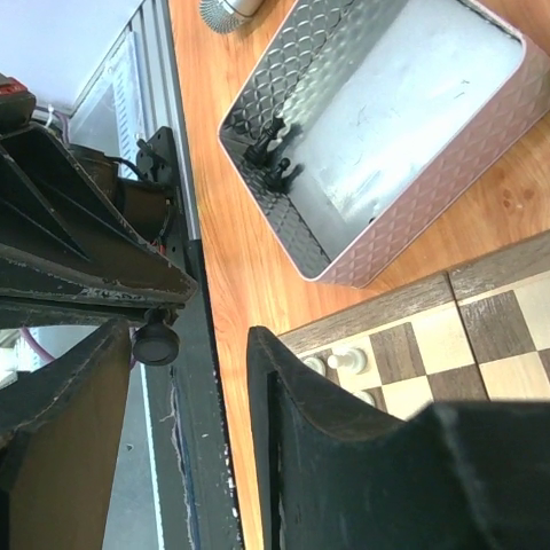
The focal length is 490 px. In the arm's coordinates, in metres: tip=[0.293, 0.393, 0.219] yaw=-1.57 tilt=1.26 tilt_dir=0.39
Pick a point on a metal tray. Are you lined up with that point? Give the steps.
Metal tray: pixel (405, 85)
Spot straight below the gripper: (453, 347)
Gap right in the picture ~ -0.023 m
Gap up in the picture ~ 0.173 m
Picture right, in the arm's axes = (cos(yaw), sin(yaw)) = (cos(-1.57), sin(-1.57)) = (0.001, -1.000)
Picture up, in the arm's axes = (-sin(yaw), cos(yaw)) = (1.000, 0.001)
Move = gap right * picture right + gap up * picture up = -0.023 * (0.001, -1.000) + 0.173 * (1.000, 0.001) = (0.173, 0.023) m
Goal = tip + move = (0.293, 0.393) + (0.173, 0.023) = (0.466, 0.416) m
Length of the move = sqrt(0.173**2 + 0.023**2) = 0.175 m
Lined up (within 0.02 m)? 0.175 >= 0.02, so no
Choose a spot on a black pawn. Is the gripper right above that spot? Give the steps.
Black pawn: pixel (256, 154)
Spot straight below the gripper: (453, 347)
Gap right in the picture ~ -0.149 m
Gap up in the picture ~ 0.165 m
Picture right, in the arm's axes = (cos(yaw), sin(yaw)) = (cos(-1.57), sin(-1.57)) = (0.001, -1.000)
Picture up, in the arm's axes = (-sin(yaw), cos(yaw)) = (1.000, 0.001)
Move = gap right * picture right + gap up * picture up = -0.149 * (0.001, -1.000) + 0.165 * (1.000, 0.001) = (0.165, 0.149) m
Goal = tip + move = (0.293, 0.393) + (0.165, 0.149) = (0.458, 0.542) m
Length of the move = sqrt(0.165**2 + 0.149**2) = 0.222 m
Lined up (within 0.02 m)? 0.222 >= 0.02, so no
